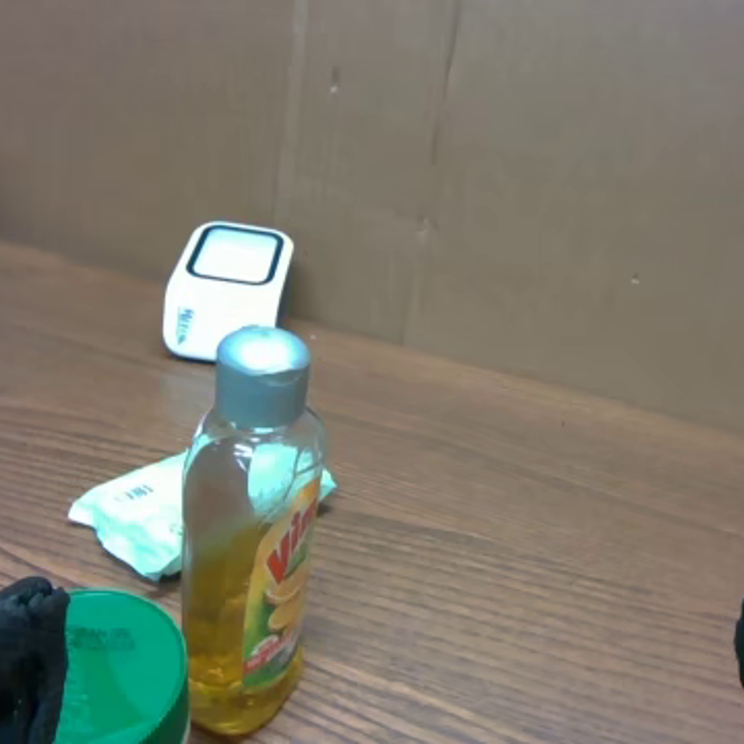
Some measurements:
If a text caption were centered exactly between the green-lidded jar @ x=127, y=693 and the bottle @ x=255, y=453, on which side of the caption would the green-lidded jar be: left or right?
Left
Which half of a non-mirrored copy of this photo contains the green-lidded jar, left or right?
Left
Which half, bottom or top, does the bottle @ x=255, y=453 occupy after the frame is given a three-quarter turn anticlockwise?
Top
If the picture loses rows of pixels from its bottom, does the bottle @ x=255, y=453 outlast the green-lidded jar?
Yes
